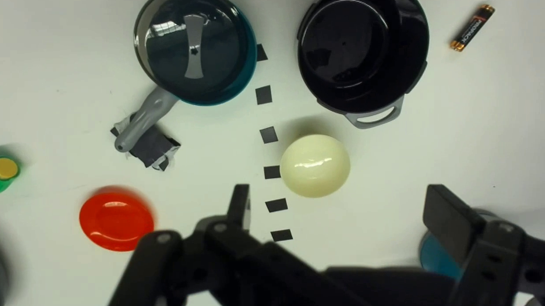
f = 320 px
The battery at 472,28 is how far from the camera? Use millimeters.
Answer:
334 mm.
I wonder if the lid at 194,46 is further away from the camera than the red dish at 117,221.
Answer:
no
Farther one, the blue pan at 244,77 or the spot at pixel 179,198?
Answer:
the spot at pixel 179,198
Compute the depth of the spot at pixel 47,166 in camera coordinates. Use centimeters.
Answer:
Depth: 41.1 cm.
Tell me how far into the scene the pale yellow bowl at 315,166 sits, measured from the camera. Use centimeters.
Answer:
Roughly 39.2 cm from the viewpoint.
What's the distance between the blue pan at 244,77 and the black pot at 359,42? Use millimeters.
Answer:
roughly 130 mm
